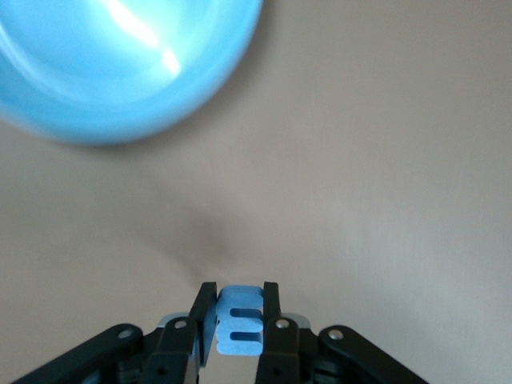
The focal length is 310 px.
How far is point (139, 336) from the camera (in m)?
0.110
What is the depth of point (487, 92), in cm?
20.3
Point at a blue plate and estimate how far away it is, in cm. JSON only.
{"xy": [120, 64], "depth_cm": 18.6}
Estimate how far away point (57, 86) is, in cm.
18.3
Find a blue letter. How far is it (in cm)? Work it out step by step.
Location: (240, 330)
Edge pixels: (238, 355), (240, 286)
Apparent span = √((240 - 238)² + (355 - 286)²) = 69 px
Real span ≈ 3.5 cm
Depth = focal length · real span / apparent span = 310 · 3.5 / 69 = 15.7 cm
